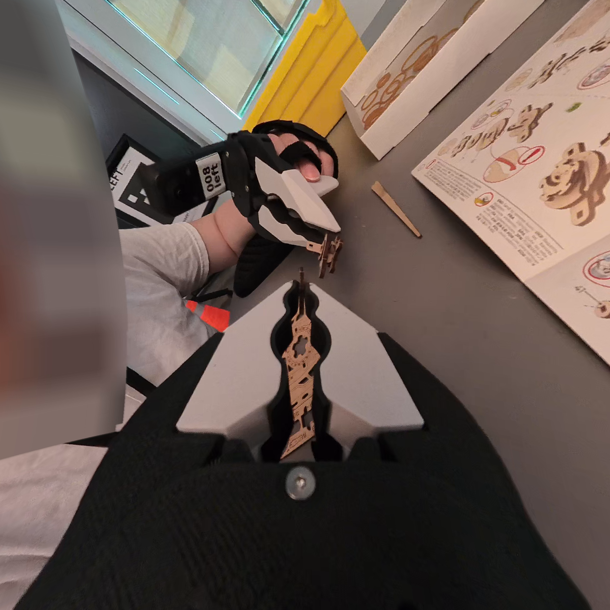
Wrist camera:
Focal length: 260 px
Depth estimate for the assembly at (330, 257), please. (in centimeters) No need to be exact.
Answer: 18 cm
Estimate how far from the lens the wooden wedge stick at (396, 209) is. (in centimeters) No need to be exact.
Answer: 22 cm
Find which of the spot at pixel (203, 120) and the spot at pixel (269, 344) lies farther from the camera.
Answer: the spot at pixel (203, 120)
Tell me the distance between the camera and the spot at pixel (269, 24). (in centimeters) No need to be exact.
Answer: 201 cm
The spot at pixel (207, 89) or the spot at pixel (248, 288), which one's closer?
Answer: the spot at pixel (248, 288)
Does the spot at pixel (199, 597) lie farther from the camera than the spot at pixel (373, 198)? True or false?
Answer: false
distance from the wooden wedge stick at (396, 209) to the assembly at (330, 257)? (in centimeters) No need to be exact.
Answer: 9 cm
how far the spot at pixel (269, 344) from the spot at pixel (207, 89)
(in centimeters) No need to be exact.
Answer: 301 cm
